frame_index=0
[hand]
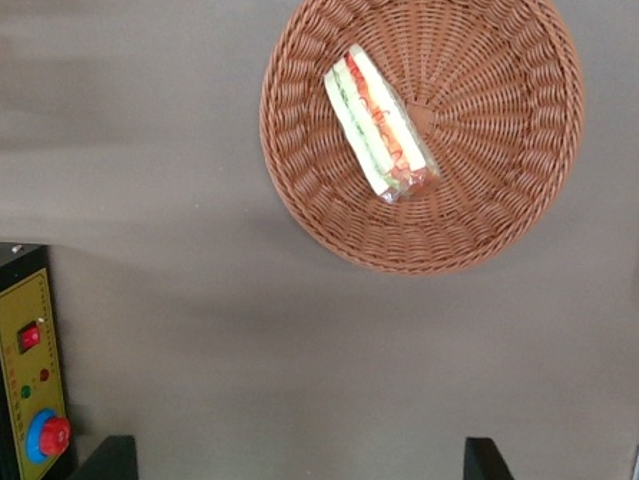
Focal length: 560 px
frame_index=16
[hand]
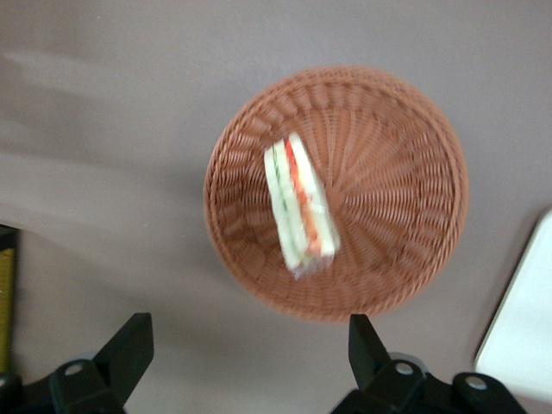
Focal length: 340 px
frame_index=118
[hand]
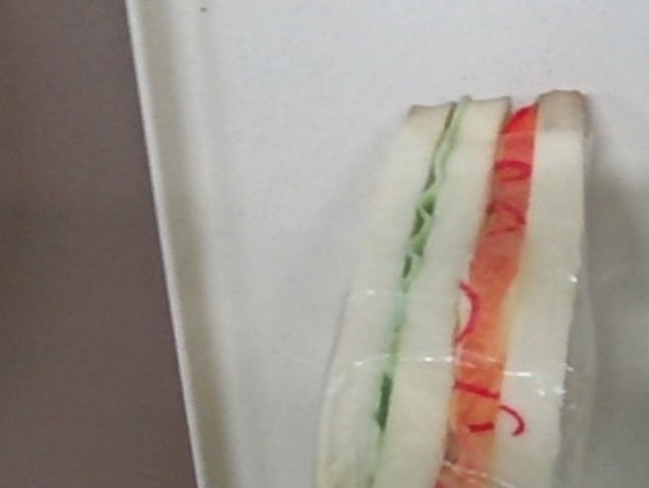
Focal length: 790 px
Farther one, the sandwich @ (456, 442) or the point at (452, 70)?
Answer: point at (452, 70)
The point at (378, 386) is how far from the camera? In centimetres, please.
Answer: 15.9
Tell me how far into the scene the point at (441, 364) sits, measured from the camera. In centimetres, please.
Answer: 16.0
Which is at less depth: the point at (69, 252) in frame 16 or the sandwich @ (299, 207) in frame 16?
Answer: sandwich @ (299, 207) in frame 16
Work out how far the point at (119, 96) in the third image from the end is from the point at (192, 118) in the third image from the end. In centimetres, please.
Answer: 7.7
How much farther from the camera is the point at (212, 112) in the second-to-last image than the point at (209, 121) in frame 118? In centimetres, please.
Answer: 17.2
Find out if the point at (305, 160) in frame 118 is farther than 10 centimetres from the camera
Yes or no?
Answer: yes
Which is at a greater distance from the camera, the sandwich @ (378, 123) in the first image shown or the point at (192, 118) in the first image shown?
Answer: point at (192, 118) in the first image shown
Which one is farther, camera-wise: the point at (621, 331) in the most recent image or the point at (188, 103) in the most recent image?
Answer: point at (188, 103) in the most recent image
